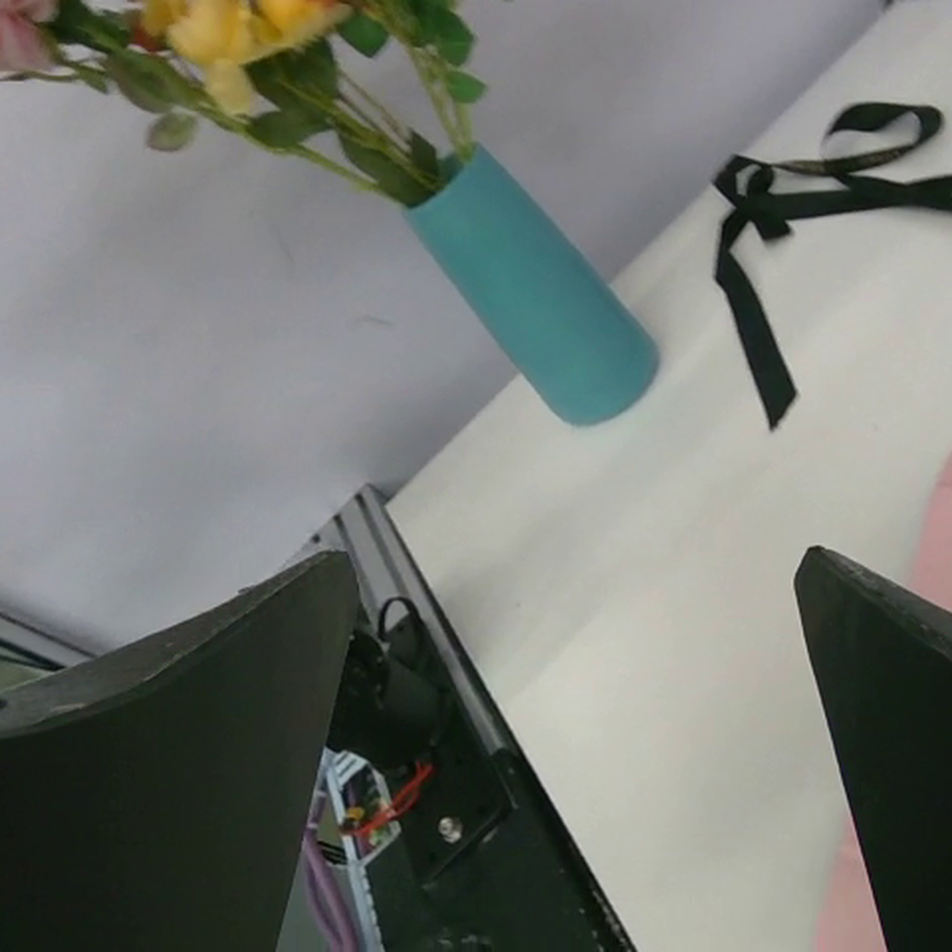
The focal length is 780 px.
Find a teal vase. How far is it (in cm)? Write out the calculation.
Position in the image: (564, 328)
Opposite edges: (444, 187), (628, 405)
Apparent size = √((628 - 444)² + (405 - 187)²) = 285 px
True size ≈ 21.0 cm
Distance = focal length · true size / apparent size = 780 · 21.0 / 285 = 57.5 cm
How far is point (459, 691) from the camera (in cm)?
52.4
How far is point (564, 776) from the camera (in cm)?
44.5
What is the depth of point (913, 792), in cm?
9.9
